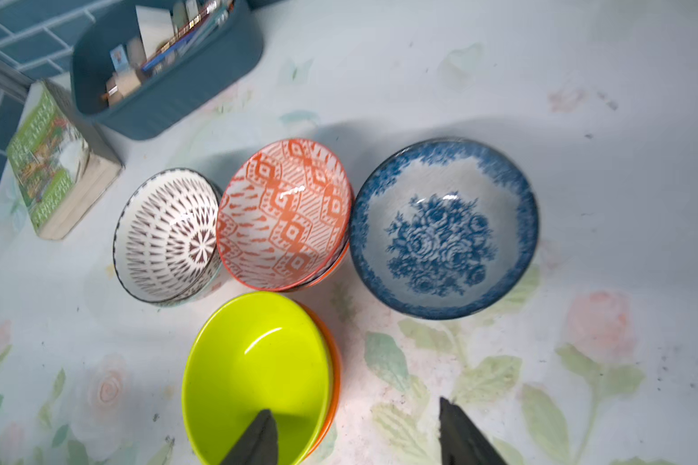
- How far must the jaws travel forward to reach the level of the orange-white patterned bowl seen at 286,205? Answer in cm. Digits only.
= 21.1
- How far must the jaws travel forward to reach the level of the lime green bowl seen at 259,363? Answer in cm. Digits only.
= 12.5
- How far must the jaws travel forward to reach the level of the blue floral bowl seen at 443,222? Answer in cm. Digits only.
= 16.7
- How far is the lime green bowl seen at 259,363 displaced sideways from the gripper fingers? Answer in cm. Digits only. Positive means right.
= -8.0
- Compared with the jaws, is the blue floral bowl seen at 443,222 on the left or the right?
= right
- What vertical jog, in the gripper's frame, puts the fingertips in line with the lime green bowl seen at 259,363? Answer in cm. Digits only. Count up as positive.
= -10.9
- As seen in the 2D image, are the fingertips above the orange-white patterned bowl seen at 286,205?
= no
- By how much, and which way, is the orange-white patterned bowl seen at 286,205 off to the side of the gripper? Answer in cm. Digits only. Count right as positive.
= -6.5
